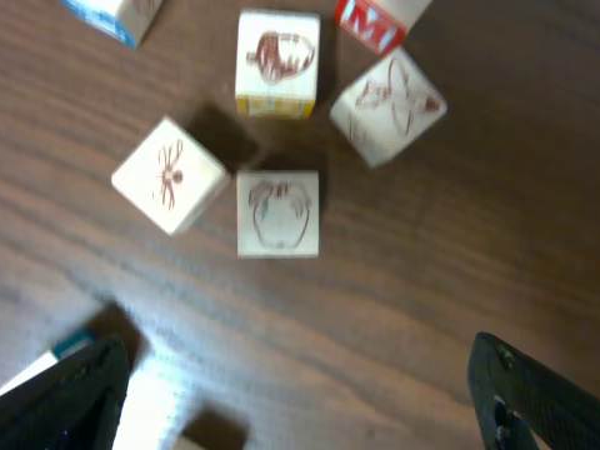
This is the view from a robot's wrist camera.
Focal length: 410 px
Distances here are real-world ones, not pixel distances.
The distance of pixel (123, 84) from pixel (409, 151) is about 13 cm.
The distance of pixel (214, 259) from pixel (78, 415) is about 10 cm.
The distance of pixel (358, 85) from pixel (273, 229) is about 6 cm.
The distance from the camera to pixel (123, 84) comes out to 17 cm.
